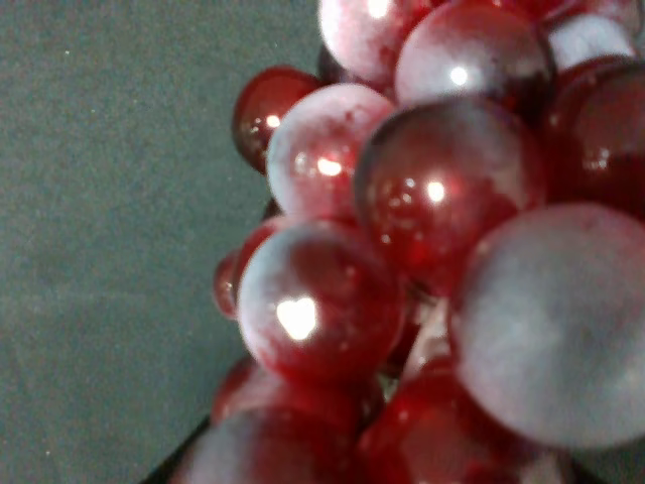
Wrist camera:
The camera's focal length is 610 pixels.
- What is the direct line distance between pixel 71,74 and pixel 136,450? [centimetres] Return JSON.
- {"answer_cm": 10.6}
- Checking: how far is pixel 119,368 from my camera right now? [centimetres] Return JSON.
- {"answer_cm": 17.5}
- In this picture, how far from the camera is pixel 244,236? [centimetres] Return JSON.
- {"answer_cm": 16.9}
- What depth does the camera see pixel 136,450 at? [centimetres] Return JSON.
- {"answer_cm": 17.9}
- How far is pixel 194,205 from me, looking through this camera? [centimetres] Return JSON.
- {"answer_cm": 16.7}
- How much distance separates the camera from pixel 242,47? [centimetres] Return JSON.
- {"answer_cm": 16.0}
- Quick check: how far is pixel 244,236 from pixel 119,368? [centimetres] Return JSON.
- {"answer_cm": 5.2}
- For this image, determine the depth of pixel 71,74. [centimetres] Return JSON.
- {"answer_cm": 15.9}
